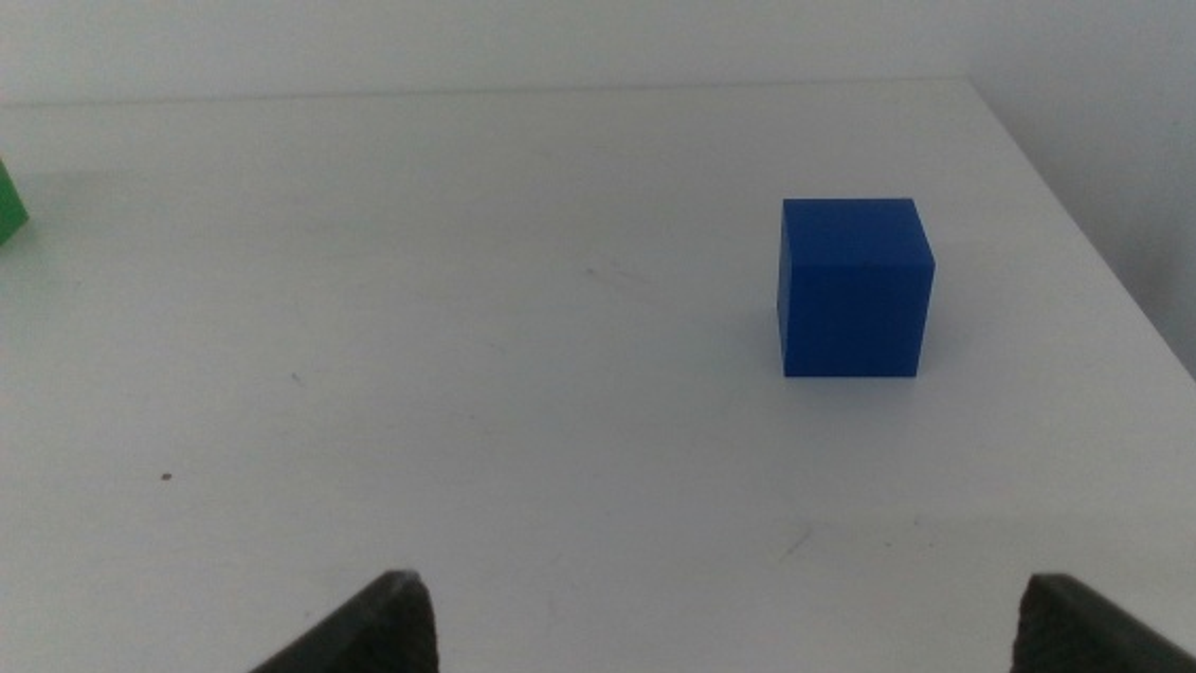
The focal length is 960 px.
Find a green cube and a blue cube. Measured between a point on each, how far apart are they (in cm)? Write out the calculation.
Green cube: at (11, 208), depth ≈ 46.2 cm
Blue cube: at (858, 265), depth ≈ 34.1 cm
Difference in the image plane ≈ 38.7 cm
Depth difference = 46.2 - 34.1 = 12.1 cm
Distance = sqrt(difference in the image plane^2 + depth difference^2) = sqrt(38.7^2 + 12.1^2) = 40.5 cm
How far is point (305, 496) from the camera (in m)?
0.324
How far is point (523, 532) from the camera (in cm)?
31.0
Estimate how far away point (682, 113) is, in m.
0.577
